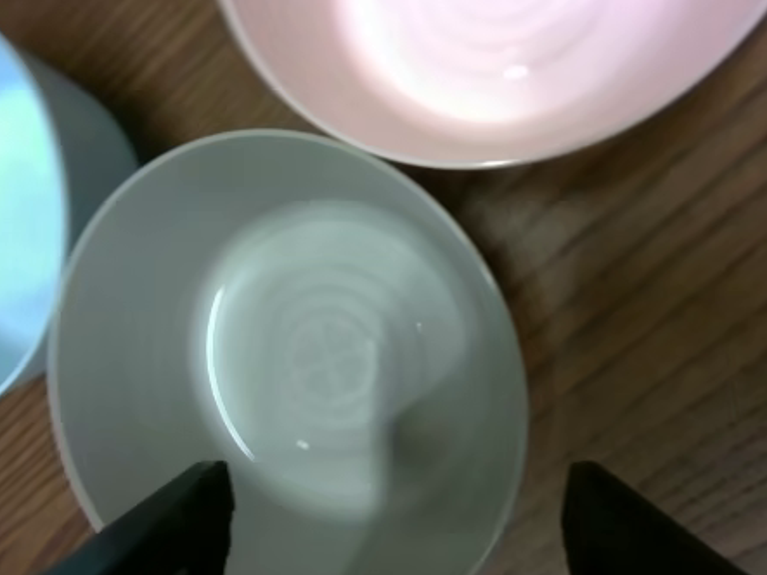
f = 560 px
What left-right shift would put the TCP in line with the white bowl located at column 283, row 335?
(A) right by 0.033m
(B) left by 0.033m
B
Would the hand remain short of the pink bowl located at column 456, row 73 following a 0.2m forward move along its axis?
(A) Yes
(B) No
B
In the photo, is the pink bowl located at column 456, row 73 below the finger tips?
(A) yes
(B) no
B
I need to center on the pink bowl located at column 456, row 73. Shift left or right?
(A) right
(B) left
A
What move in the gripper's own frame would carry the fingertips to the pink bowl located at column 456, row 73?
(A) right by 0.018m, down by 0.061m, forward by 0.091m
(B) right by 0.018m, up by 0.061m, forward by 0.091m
B
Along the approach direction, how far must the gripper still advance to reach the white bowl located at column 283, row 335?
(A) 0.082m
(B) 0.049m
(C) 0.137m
A
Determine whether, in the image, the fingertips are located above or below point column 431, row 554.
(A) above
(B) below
A
